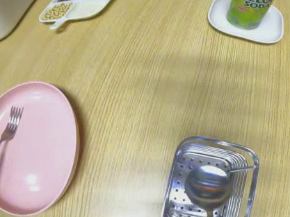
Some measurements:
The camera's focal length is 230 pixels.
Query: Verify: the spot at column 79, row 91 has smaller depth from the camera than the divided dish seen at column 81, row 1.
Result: Yes.
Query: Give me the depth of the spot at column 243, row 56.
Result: Depth: 344 mm.
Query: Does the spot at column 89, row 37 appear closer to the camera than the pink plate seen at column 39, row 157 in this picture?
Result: No.
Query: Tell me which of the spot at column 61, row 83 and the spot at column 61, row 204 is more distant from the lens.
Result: Farther: the spot at column 61, row 83
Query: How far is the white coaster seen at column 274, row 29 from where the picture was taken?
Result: Close to 353 mm.
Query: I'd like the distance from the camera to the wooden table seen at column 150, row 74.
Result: 343 mm from the camera.
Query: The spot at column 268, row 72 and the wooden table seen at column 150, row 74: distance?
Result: It's about 187 mm.
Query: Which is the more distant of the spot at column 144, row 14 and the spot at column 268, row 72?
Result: The more distant is the spot at column 144, row 14.
